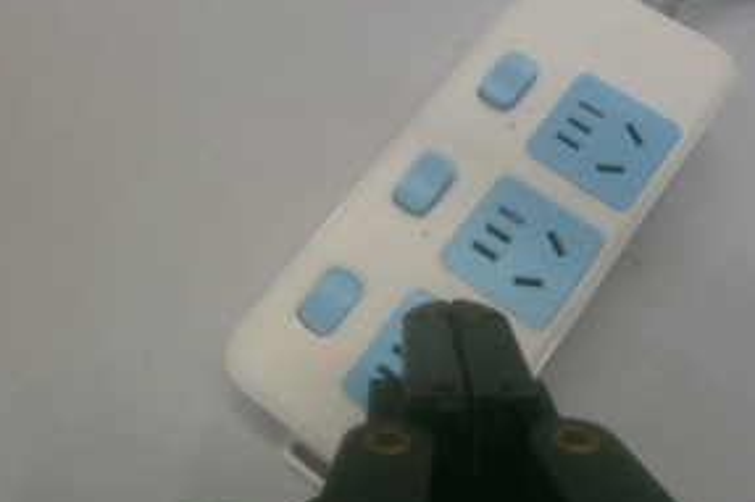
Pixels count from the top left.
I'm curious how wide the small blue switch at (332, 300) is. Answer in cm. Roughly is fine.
1
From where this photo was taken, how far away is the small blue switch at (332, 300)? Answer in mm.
152
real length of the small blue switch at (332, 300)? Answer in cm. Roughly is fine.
2
